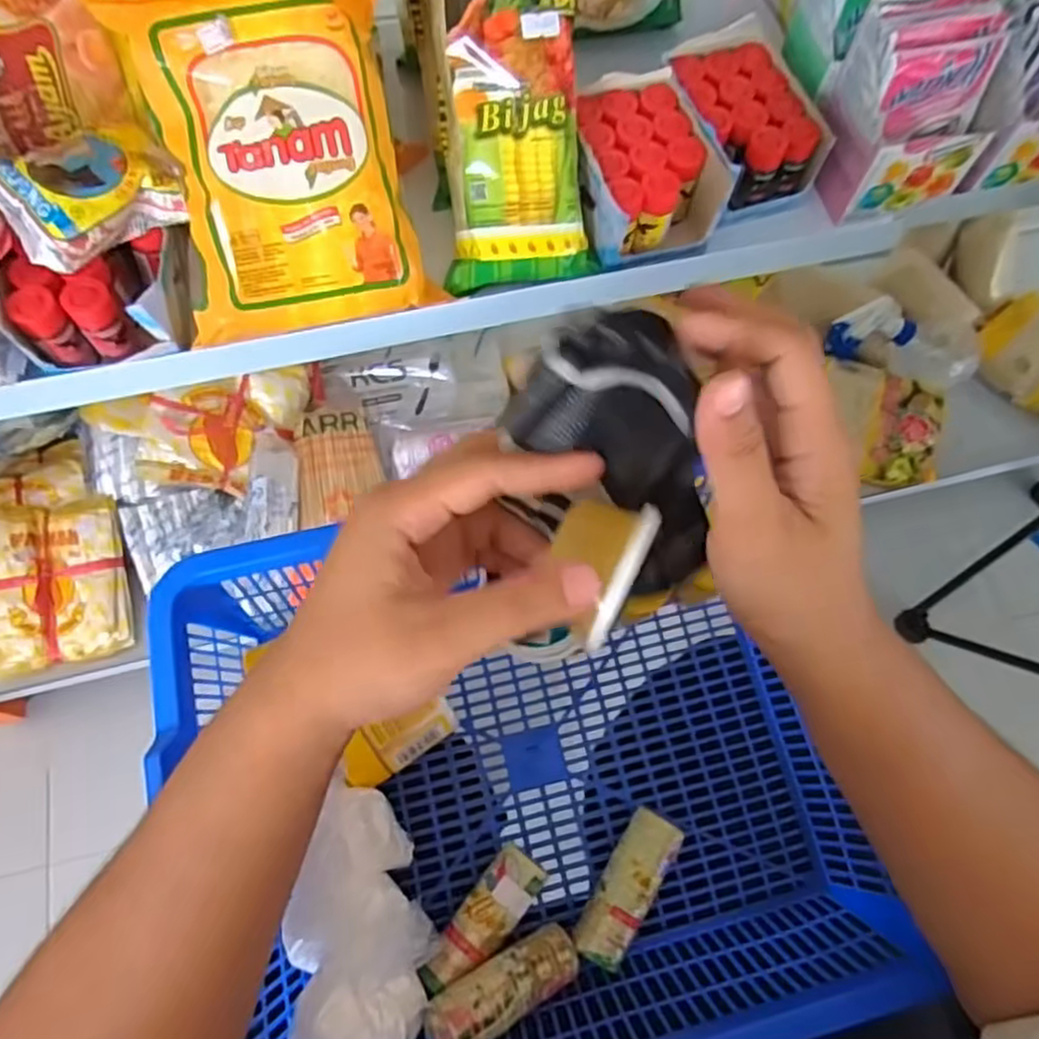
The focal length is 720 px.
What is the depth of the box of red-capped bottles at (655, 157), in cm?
47.7
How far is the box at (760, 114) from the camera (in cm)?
49.0
